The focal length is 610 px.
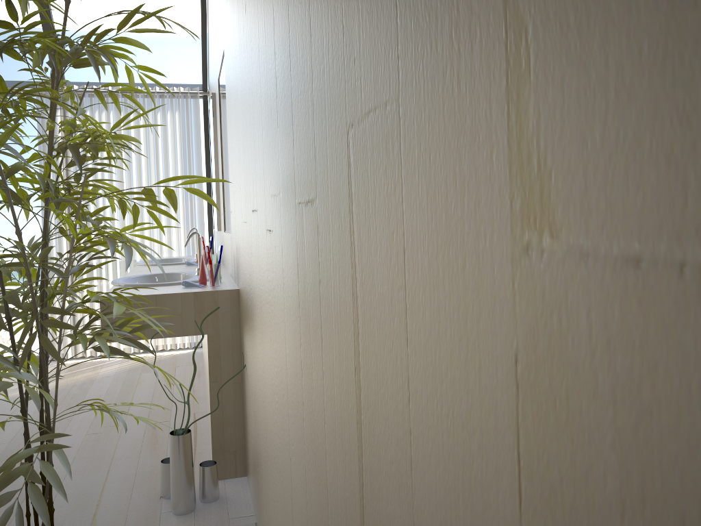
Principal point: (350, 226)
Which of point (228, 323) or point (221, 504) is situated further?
point (228, 323)

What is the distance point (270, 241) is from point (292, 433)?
443mm

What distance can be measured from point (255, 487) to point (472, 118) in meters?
2.00

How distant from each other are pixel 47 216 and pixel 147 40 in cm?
1456

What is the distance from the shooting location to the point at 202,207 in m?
4.83

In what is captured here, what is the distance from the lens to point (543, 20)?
1.01ft

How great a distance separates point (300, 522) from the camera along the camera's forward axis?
1151 mm

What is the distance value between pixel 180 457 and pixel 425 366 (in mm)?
1962

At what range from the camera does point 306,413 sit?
1.04m

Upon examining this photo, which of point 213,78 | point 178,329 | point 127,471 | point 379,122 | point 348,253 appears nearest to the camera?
point 379,122

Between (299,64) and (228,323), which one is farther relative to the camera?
(228,323)

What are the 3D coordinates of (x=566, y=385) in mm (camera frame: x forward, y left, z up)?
(300, -107, -79)

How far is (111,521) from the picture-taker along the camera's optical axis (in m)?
2.16

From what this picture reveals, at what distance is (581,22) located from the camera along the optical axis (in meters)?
0.28

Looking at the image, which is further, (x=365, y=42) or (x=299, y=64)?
(x=299, y=64)

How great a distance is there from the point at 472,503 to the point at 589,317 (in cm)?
20

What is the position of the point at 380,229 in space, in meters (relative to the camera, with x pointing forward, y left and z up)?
(0.59, -0.03, 0.00)

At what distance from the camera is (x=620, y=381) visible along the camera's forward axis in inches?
10.3

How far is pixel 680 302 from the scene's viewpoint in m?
0.23

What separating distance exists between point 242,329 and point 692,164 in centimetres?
227

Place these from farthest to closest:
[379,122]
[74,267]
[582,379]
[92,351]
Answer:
[92,351]
[74,267]
[379,122]
[582,379]

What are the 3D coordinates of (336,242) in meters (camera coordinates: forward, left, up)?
(0.77, 0.02, -0.02)

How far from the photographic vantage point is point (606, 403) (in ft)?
0.89
